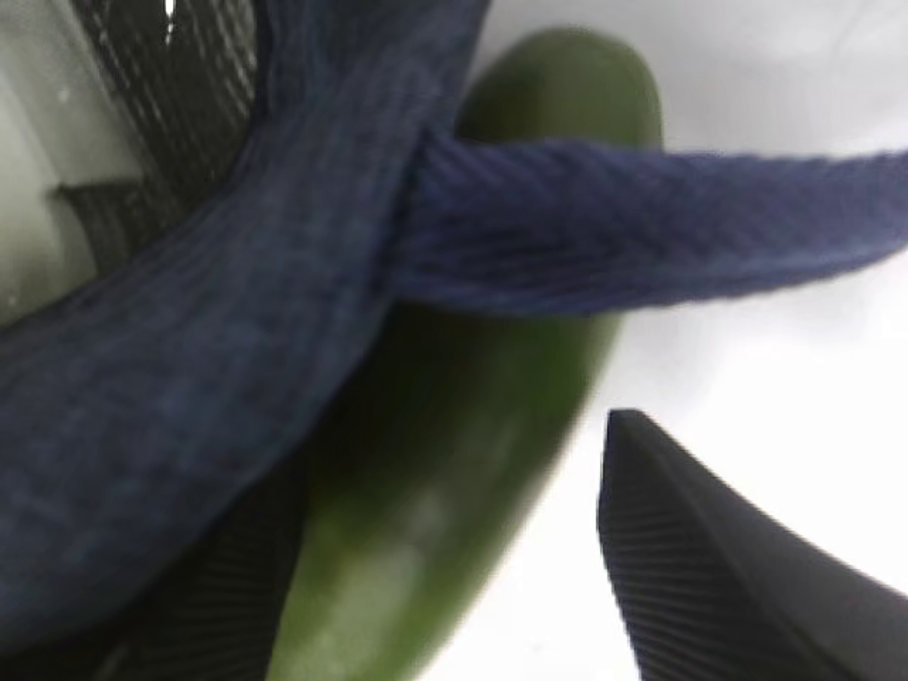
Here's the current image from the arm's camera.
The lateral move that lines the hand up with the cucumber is 3 millimetres left.
